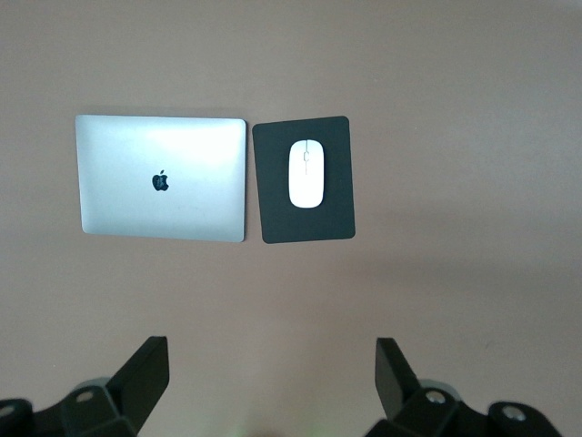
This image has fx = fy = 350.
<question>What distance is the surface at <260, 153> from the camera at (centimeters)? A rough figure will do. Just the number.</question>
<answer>61</answer>
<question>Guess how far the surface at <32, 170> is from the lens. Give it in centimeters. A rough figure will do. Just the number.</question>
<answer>64</answer>
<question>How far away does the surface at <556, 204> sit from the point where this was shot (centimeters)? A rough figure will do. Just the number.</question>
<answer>59</answer>
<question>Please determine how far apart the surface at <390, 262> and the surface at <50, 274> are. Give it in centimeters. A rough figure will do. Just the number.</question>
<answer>64</answer>
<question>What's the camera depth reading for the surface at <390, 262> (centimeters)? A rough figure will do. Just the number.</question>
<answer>62</answer>
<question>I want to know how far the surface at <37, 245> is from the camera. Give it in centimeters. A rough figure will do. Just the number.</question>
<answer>67</answer>
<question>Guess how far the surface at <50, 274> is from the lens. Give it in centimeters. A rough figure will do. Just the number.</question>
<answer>68</answer>
